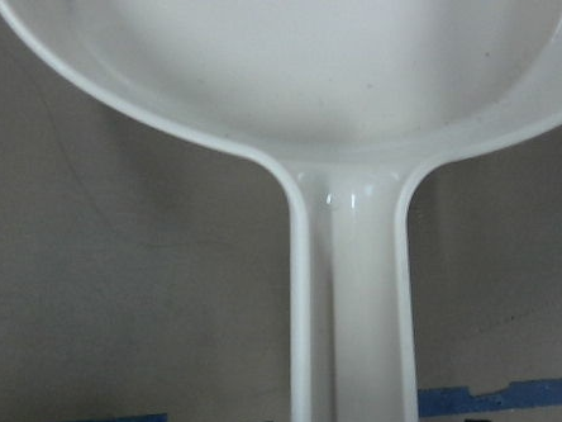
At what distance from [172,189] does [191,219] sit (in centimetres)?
1.3

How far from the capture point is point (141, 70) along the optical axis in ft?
0.684

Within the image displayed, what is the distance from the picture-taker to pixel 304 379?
135 mm

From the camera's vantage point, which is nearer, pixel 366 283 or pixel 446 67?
pixel 366 283

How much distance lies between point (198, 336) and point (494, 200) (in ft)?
0.390

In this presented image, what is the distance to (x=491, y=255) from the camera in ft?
0.699

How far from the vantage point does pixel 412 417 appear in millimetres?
135

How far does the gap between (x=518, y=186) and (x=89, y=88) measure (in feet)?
0.497

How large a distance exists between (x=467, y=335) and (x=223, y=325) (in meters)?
0.090

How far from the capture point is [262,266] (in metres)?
0.210

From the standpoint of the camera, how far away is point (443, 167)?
0.703ft

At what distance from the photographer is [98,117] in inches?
8.35

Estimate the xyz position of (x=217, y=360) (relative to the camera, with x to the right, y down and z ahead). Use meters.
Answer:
(-0.023, 0.053, 0.208)

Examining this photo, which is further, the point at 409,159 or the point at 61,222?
the point at 61,222

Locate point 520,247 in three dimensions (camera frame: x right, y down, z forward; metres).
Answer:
(0.090, 0.014, 0.213)

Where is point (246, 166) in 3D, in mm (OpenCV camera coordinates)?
(-12, -16, 212)

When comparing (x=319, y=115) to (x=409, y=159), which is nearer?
(x=409, y=159)

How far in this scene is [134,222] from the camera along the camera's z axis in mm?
210

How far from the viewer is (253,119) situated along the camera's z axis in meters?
0.210

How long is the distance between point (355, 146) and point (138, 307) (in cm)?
9.3

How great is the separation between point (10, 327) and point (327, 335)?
121mm
